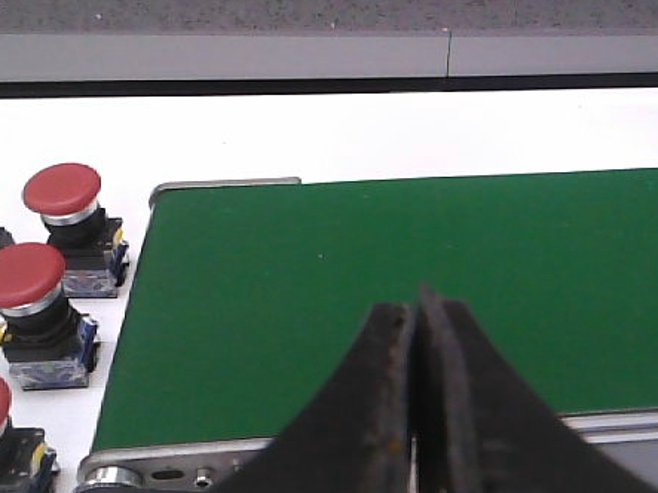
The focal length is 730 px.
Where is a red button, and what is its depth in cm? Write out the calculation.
Location: (63, 189)
Endpoints: (24, 190), (98, 190)
Size in the image = 98 - 24 = 74 px
True size ≈ 3.6 cm
Depth = focal length × true size / size in the image = 730 × 3.6 / 74 = 35.5 cm
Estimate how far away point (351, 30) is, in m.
0.545
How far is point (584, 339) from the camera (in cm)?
32.0
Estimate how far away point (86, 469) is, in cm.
27.3
